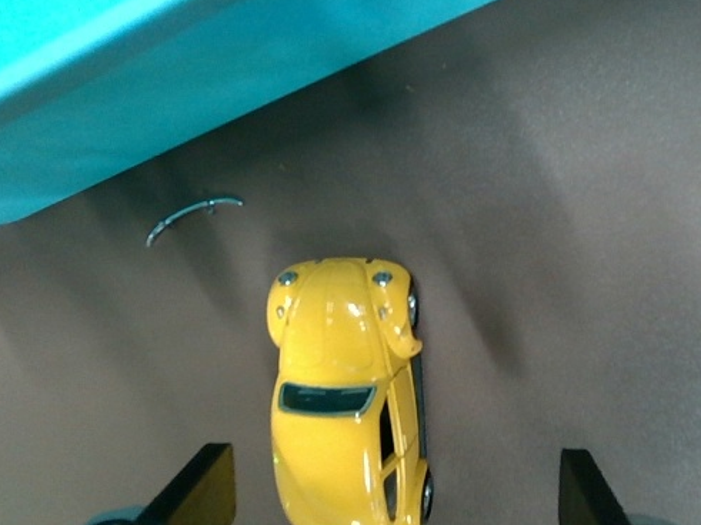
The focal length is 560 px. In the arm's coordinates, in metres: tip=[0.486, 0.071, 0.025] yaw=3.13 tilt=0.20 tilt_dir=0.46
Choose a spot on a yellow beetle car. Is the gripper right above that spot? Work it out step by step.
Yellow beetle car: at (347, 404)
Where the gripper would land: (408, 455)
Error right in the picture: about -0.015 m
Error up in the picture: about 0.022 m
Picture right, in the arm's axes = (cos(yaw), sin(yaw)) = (cos(3.13), sin(3.13)) = (-1.000, 0.012)
Picture up, in the arm's axes = (-sin(yaw), cos(yaw)) = (-0.012, -1.000)
Move = error right * picture right + error up * picture up = -0.015 * (-1.000, 0.012) + 0.022 * (-0.012, -1.000) = (0.015, -0.022) m
Target = tip + move = (0.486, 0.071) + (0.015, -0.022) = (0.501, 0.049) m
Length of the move = sqrt(0.015^2 + (-0.022)^2) = 0.027 m
Lined up (within 0.02 m)? 0.027 >= 0.02, so no
